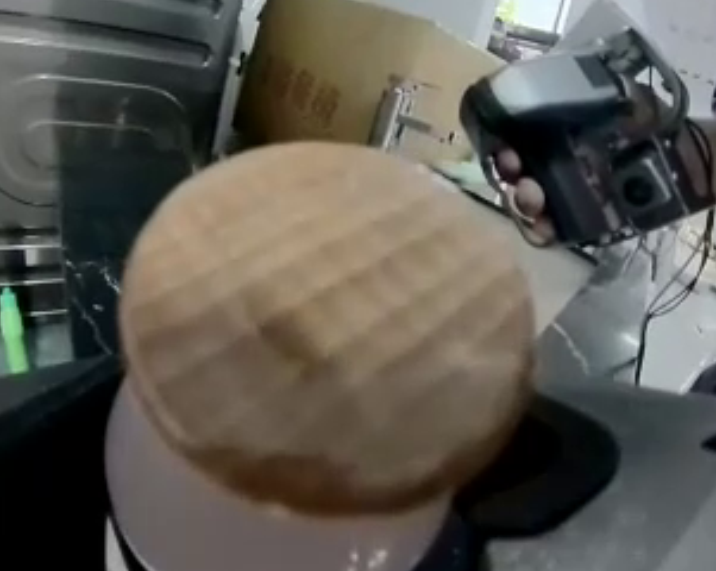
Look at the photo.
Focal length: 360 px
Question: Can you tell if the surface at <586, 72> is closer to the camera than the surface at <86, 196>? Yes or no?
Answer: yes

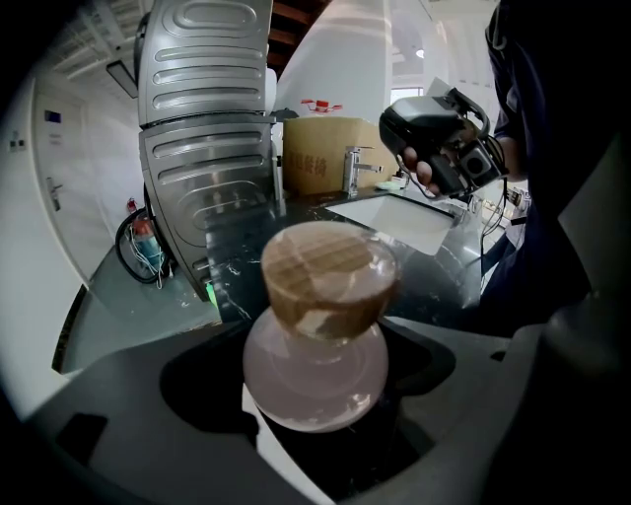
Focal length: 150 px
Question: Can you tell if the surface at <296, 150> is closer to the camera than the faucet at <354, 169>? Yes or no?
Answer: no

